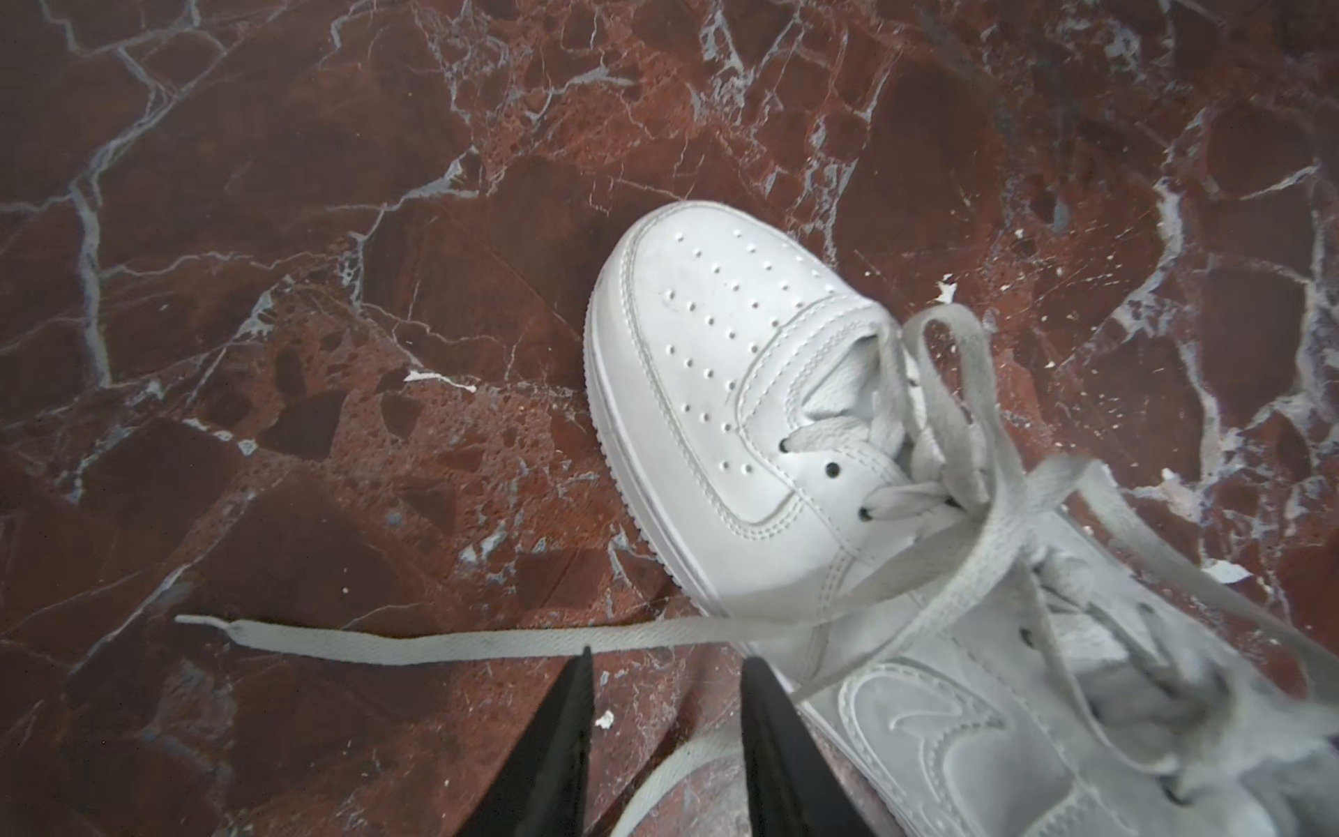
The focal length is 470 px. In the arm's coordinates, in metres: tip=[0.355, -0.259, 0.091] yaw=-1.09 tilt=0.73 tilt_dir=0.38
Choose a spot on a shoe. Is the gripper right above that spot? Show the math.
Shoe: at (1029, 702)
Spot straight below the gripper: (645, 628)
Gap right in the image ~ 0.075 m
Gap up in the image ~ -0.004 m
Image right, in the arm's axes = (cos(yaw), sin(yaw)) = (cos(-1.09), sin(-1.09)) = (0.462, -0.887)
Image up, in the arm's axes = (-sin(yaw), cos(yaw)) = (0.887, 0.462)
Move = gap right * image right + gap up * image up = 0.075 * (0.462, -0.887) + (-0.004) * (0.887, 0.462) = (0.031, -0.068) m
Target = tip + move = (0.355, -0.259) + (0.031, -0.068) = (0.386, -0.327) m
Distance to move = sqrt(0.031**2 + (-0.068)**2) = 0.075 m
Lined up (within 0.02 m)? 0.075 >= 0.02, so no
